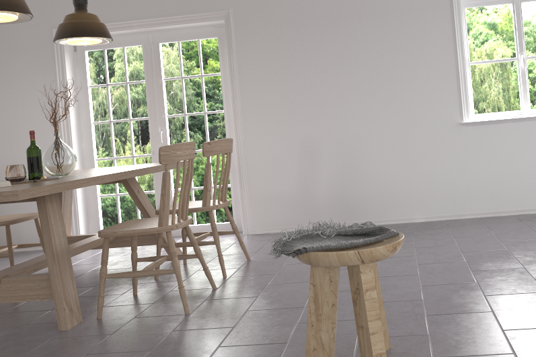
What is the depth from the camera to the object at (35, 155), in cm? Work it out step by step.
Edges: (32, 130), (36, 179)
True size across the line of sight: about 29.8 cm
Size in pixels = sqrt((36 - 32)^2 + (179 - 130)^2) = 49 px
Focal length: about 600 px
Depth = focal length * true size / size in pixels = 600 * 29.8 / 49 = 364.9 cm
